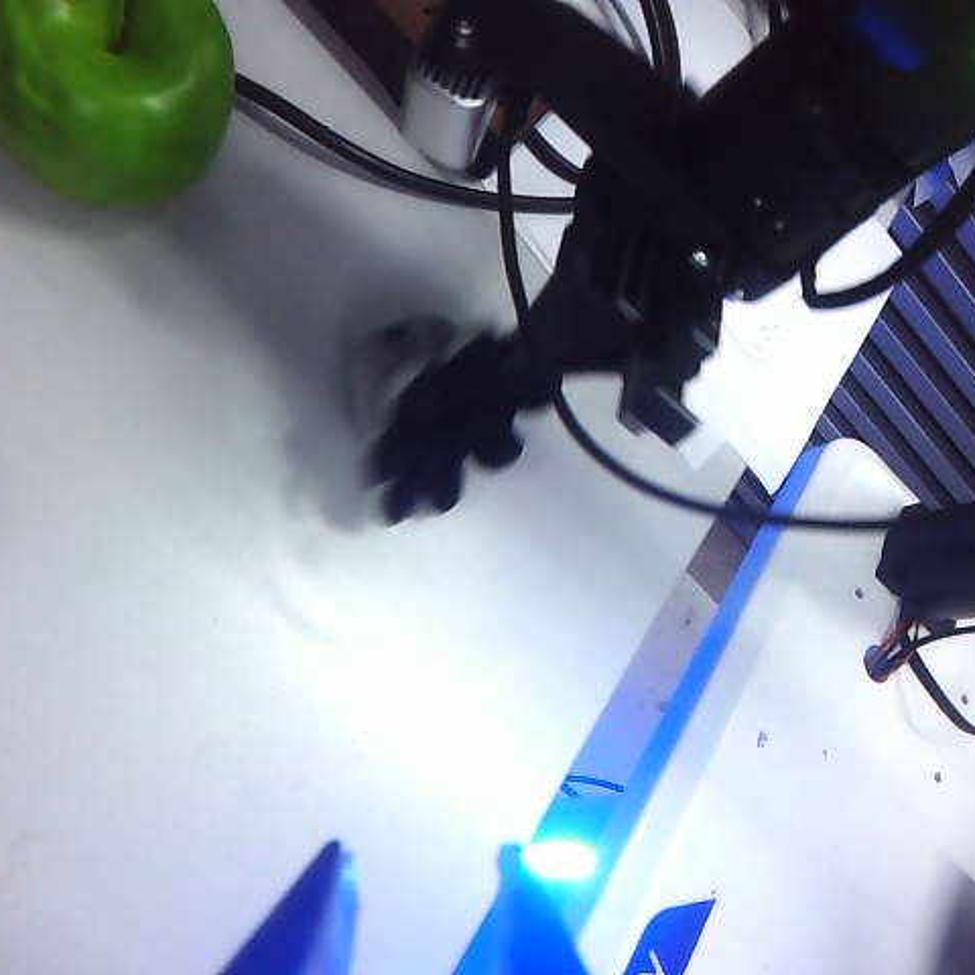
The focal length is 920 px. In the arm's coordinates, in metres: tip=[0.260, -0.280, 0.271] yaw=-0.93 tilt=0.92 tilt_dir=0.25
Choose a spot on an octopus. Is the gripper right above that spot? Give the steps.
Octopus: at (388, 362)
Spot straight below the gripper: (141, 809)
Error right in the picture ≈ 0.069 m
Error up in the picture ≈ 0.176 m
Picture right, in the arm's axes = (cos(yaw), sin(yaw)) = (cos(-0.93), sin(-0.93)) = (0.598, -0.802)
Picture up, in the arm's axes = (-sin(yaw), cos(yaw)) = (0.802, 0.598)
Move = error right × picture right + error up × picture up = 0.069 × (0.598, -0.802) + 0.176 × (0.802, 0.598) = (0.182, 0.050) m
Goal = tip + move = (0.260, -0.280) + (0.182, 0.050) = (0.442, -0.230) m
Distance to move = √(0.182² + 0.050²) = 0.189 m
Lined up (within 0.02 m)? 0.189 ≥ 0.02, so no
